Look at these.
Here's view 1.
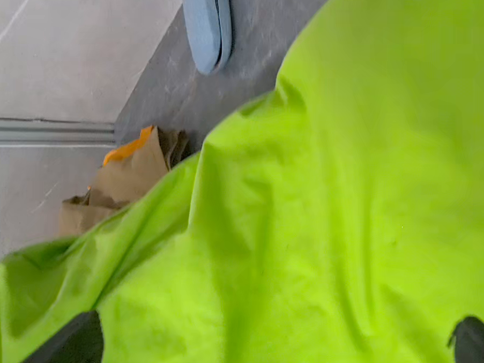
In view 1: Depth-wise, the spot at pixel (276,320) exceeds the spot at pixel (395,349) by 34 millimeters.
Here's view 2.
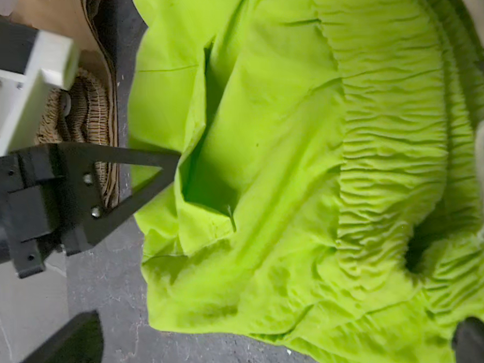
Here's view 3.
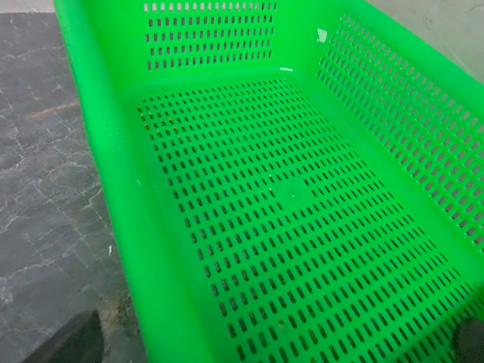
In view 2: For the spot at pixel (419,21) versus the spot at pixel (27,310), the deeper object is the spot at pixel (27,310).
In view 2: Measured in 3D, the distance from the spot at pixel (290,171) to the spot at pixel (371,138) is 54 millimeters.
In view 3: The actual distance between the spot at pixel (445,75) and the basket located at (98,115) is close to 244 millimeters.
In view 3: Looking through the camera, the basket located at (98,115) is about 165 millimeters away.
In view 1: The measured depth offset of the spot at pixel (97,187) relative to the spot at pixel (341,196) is 331 millimeters.
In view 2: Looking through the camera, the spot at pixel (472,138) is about 123 millimeters away.
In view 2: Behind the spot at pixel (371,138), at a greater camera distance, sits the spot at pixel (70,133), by 312 millimeters.
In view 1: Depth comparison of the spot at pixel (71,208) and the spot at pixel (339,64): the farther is the spot at pixel (71,208).
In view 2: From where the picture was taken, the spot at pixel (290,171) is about 182 millimeters away.
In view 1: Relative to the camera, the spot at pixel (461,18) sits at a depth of 156 millimeters.
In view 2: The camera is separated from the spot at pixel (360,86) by 137 millimeters.
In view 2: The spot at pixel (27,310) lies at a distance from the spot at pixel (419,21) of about 782 millimeters.
